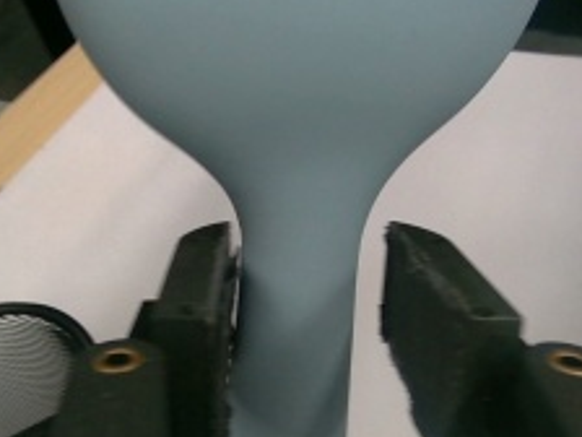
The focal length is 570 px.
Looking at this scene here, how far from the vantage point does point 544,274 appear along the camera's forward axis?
31.0 centimetres

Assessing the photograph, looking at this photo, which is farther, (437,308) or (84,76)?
(84,76)

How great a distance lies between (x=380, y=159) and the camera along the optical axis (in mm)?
89

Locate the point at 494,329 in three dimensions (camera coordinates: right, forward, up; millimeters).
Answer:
(26, 74, -14)

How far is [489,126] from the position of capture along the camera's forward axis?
38.9 cm

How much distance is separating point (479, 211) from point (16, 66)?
1.919m

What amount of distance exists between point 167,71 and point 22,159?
0.429 meters

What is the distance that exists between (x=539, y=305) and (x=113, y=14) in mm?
279

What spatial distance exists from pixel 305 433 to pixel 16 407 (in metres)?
0.169

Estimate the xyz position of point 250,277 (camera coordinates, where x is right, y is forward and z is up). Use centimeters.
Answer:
(-0.7, 9.6, -1.0)

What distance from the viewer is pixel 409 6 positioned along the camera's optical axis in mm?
73

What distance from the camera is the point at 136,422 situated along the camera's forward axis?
5.6cm

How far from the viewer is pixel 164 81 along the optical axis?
3.14 inches

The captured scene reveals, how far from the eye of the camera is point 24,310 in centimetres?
20.5

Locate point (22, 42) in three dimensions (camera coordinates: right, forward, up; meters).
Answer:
(-0.959, 1.970, 0.625)

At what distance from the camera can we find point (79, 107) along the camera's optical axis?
457 mm

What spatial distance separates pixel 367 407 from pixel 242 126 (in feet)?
0.718

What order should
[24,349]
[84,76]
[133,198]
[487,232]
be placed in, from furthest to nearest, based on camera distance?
[84,76] > [133,198] > [487,232] > [24,349]

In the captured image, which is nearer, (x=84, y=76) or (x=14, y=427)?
(x=14, y=427)

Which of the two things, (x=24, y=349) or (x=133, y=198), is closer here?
(x=24, y=349)

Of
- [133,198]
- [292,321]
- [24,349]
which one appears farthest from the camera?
[133,198]

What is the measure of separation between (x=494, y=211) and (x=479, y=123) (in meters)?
0.080

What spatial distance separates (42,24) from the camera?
148.7 centimetres
